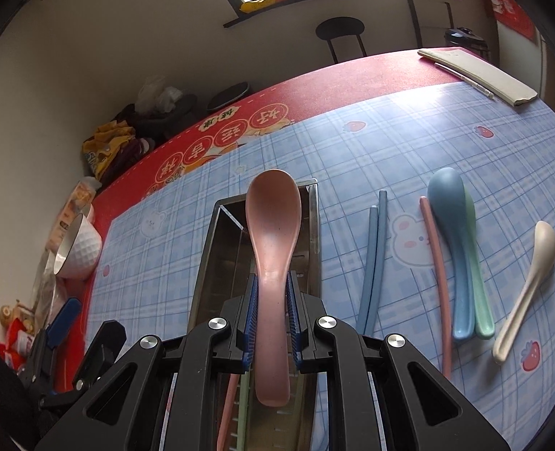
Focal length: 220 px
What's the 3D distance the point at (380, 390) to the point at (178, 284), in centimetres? 22.3 cm
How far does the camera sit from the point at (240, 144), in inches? 12.9 in
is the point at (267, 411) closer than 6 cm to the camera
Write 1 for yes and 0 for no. 0
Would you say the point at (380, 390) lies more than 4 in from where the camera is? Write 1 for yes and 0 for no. 0
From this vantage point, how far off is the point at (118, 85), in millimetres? 796 mm
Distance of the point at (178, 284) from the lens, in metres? 0.224 m
